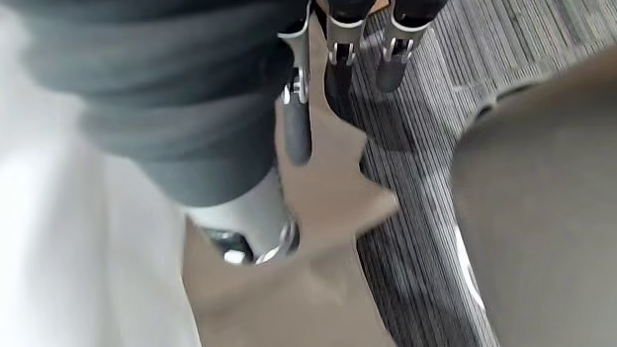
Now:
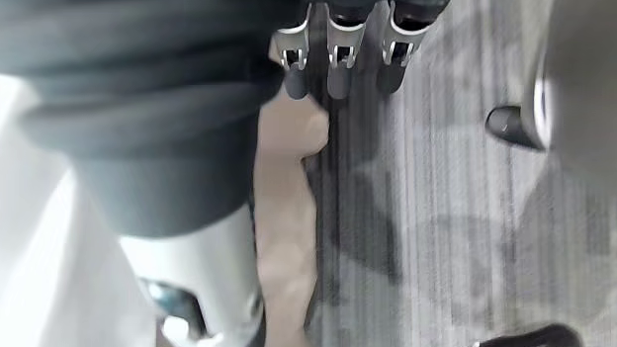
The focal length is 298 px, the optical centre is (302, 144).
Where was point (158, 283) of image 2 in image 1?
on the gripper
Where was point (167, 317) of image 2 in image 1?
on the gripper
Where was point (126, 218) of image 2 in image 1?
on the gripper
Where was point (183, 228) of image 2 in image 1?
on the gripper
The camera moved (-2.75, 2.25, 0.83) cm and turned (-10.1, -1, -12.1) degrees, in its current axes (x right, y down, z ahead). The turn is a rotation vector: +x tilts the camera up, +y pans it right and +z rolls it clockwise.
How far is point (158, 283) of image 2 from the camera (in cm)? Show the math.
Match in image 1: it moves with the camera, so can't triangulate
Depth by eye ≈ 7.2 cm
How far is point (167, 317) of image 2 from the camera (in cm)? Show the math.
Match in image 1: it moves with the camera, so can't triangulate
Depth by eye ≈ 7.6 cm
